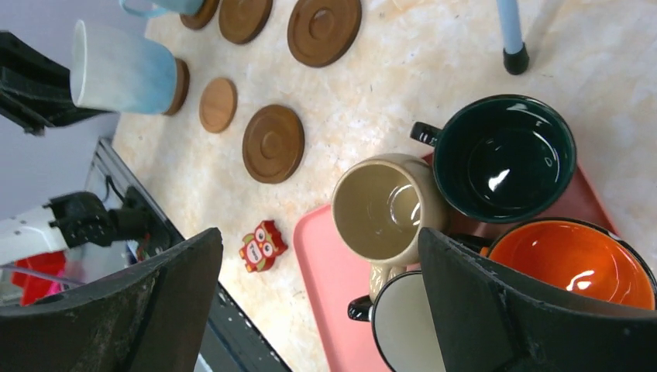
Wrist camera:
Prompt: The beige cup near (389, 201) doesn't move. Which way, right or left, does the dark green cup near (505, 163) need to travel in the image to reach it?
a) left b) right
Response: a)

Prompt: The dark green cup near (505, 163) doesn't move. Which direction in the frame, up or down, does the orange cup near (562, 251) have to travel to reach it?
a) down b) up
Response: b)

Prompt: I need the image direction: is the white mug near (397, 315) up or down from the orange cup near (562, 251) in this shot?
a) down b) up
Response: a)

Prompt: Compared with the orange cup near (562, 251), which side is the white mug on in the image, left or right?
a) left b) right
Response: a)

